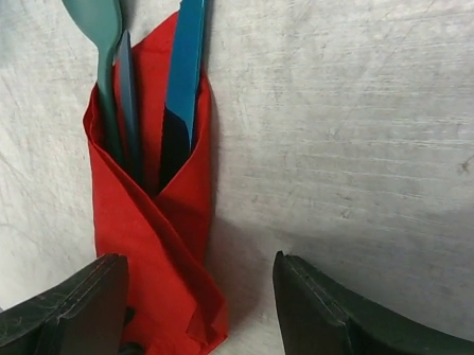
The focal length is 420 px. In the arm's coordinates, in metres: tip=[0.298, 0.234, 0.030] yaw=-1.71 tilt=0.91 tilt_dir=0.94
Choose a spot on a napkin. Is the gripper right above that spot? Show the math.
Napkin: at (157, 228)
Where the gripper would land: (243, 232)
Gap right in the picture ≈ -0.023 m
Gap up in the picture ≈ 0.001 m
Picture right, in the arm's axes = (cos(yaw), sin(yaw)) = (cos(-1.71), sin(-1.71)) = (-0.139, -0.990)
Picture up, in the arm's axes = (-sin(yaw), cos(yaw)) = (0.990, -0.139)
Move = gap right × picture right + gap up × picture up = -0.023 × (-0.139, -0.990) + 0.001 × (0.990, -0.139) = (0.004, 0.023) m
New position = tip + move = (0.298, 0.234) + (0.004, 0.023) = (0.302, 0.257) m
Distance to move = √(0.004² + 0.023²) = 0.023 m
Lined up (within 0.02 m)? 0.023 ≥ 0.02, so no
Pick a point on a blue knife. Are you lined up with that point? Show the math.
Blue knife: at (178, 142)
Where the gripper would land: (243, 232)
Gap right in the picture ≈ -0.032 m
Gap up in the picture ≈ 0.030 m
Picture right, in the arm's axes = (cos(yaw), sin(yaw)) = (cos(-1.71), sin(-1.71)) = (-0.139, -0.990)
Picture up, in the arm's axes = (-sin(yaw), cos(yaw)) = (0.990, -0.139)
Move = gap right × picture right + gap up × picture up = -0.032 × (-0.139, -0.990) + 0.030 × (0.990, -0.139) = (0.034, 0.028) m
New position = tip + move = (0.298, 0.234) + (0.034, 0.028) = (0.332, 0.262) m
Distance to move = √(0.034² + 0.028²) = 0.044 m
Lined up (within 0.02 m)? 0.044 ≥ 0.02, so no
